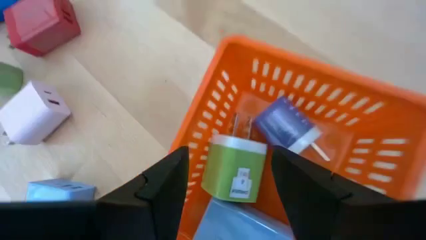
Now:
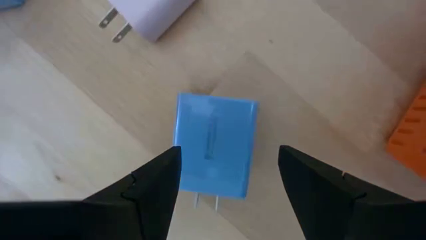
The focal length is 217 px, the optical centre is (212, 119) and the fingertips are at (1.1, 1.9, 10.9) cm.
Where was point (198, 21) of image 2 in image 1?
[70, 130]
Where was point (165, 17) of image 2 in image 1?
[39, 130]
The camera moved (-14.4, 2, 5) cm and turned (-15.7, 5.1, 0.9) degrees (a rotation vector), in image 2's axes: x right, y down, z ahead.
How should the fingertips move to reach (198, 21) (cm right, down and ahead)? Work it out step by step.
In image 1: (70, 130)
Lens distortion: small
Without the rotation = (70, 130) rotated by (15.7, -5.1, -0.9) degrees = (36, 71)
Parallax in x = 36 - 198 = -162 px
Pixels from centre = 36 - 212 = -176 px
Depth = (focal length * move right - pixels from centre * move ahead) / parallax = (217 * (-14.4) - (-176) * 5) / (-162) = (-3124.8 - (-880)) / (-162) = -2244.8 / (-162) = 13.9 cm
Right of the camera = (x - centre x) * depth / focal length = (198 - 212) * 13.9 / 217 = -0.9 cm
Down from the camera = (y - centre y) * depth / focal length = (21 - 119) * 13.9 / 217 = -6.3 cm
Offset = (right, down, depth) - fingertips = (-0.9, -6.3, 13.9) - (1.1, 1.9, 10.9) = (-2.0, -8.2, 3.0) cm
Would closing now pinch that exact spot? no
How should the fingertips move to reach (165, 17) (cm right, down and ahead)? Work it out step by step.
In image 1: (39, 130)
Lens distortion: small
Without the rotation = (39, 130) rotated by (15.7, -5.1, -0.9) degrees = (0, 71)
Parallax in x = 0 - 165 = -165 px
Pixels from centre = 0 - 212 = -212 px
Depth = (focal length * move right - pixels from centre * move ahead) / parallax = (217 * (-14.4) - (-212) * 5) / (-165) = (-3124.8 - (-1060)) / (-165) = -2064.8 / (-165) = 12.5 cm
Right of the camera = (x - centre x) * depth / focal length = (165 - 212) * 12.5 / 217 = -2.7 cm
Down from the camera = (y - centre y) * depth / focal length = (17 - 119) * 12.5 / 217 = -5.9 cm
Offset = (right, down, depth) - fingertips = (-2.7, -5.9, 12.5) - (1.1, 1.9, 10.9) = (-3.8, -7.8, 1.6) cm
Would closing now pinch that exact spot? no
